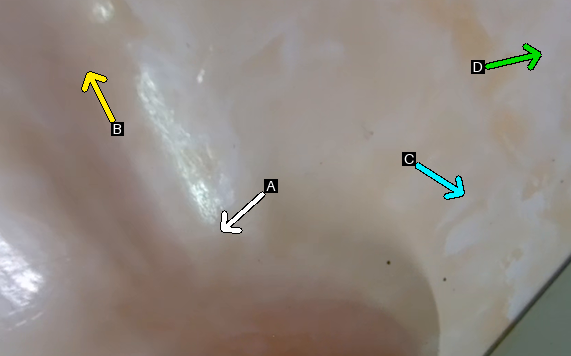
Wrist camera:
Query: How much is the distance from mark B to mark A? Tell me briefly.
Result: Roughly 47 mm.
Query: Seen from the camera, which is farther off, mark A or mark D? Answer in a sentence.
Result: I think mark D.
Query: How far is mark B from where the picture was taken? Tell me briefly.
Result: Looks like 86 mm.
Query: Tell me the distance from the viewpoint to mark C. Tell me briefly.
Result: Somewhere near 150 mm.
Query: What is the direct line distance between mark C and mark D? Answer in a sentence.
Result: I get 39 mm.
